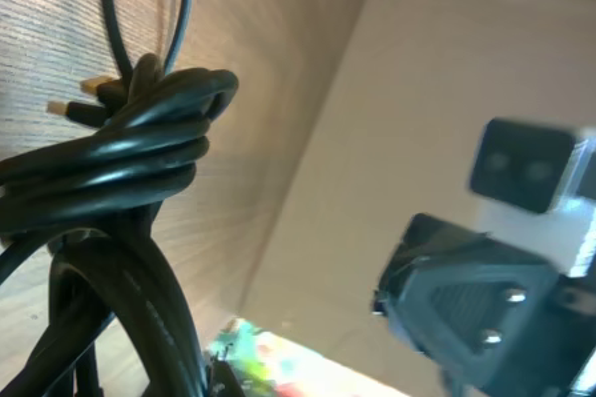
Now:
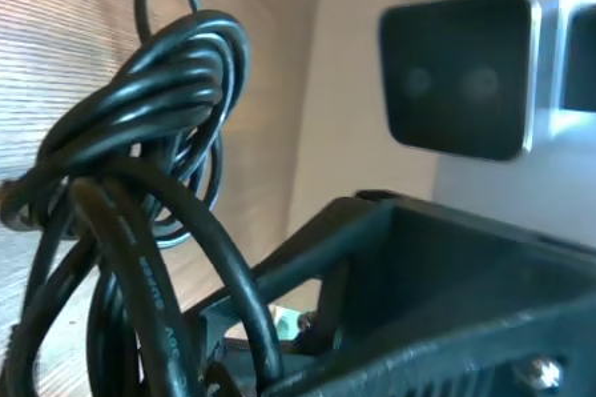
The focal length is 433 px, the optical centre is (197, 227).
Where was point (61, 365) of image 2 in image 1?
hidden
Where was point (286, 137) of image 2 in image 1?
[287, 166]
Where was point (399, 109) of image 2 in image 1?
moved
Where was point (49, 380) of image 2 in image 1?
hidden
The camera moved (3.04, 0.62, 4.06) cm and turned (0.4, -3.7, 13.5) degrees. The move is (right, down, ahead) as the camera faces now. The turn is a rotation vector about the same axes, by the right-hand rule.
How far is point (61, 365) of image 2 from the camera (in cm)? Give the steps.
Match in image 1: hidden, so can't triangulate
Estimated depth ≈ 26.2 cm
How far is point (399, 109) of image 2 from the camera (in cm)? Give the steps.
Match in image 1: it moved, so can't triangulate
Estimated depth ≈ 12.6 cm
